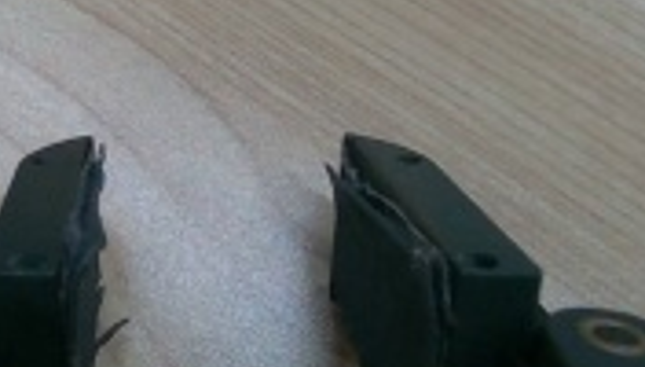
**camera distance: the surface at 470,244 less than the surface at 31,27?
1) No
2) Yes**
2

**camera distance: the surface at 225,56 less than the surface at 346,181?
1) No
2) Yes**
1

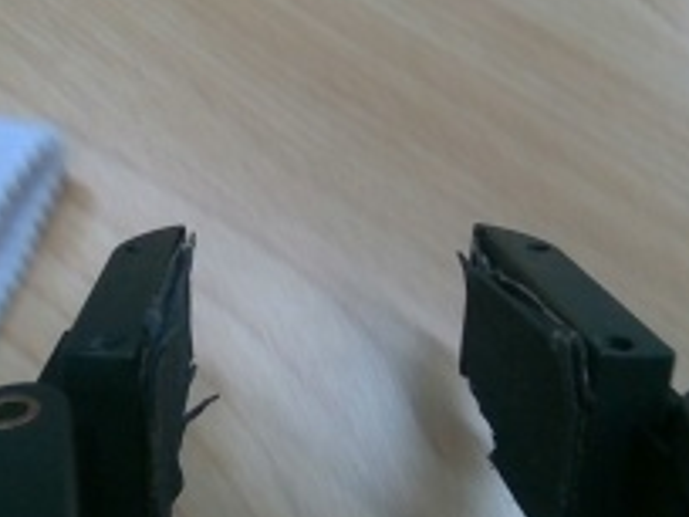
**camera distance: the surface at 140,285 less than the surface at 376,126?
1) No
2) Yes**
2

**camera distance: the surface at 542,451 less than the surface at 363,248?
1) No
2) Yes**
2

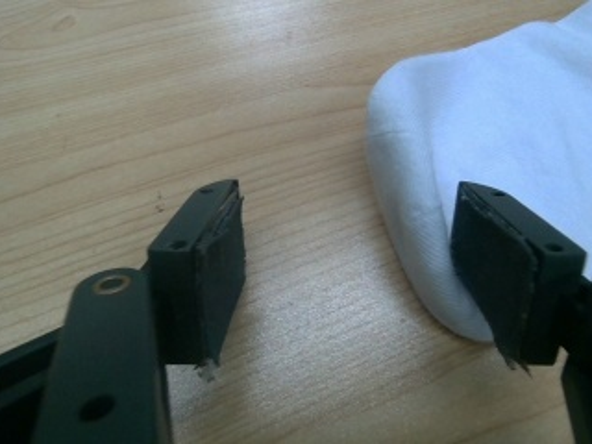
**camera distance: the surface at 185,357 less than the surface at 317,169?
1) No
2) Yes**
2

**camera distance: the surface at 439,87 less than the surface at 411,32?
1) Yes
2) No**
1

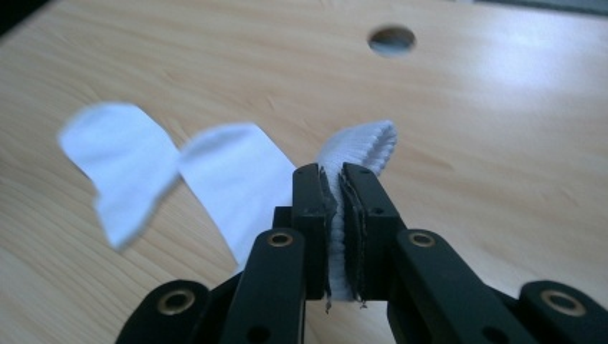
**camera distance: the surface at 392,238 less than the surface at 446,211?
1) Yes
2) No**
1

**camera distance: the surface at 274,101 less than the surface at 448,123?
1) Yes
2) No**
2

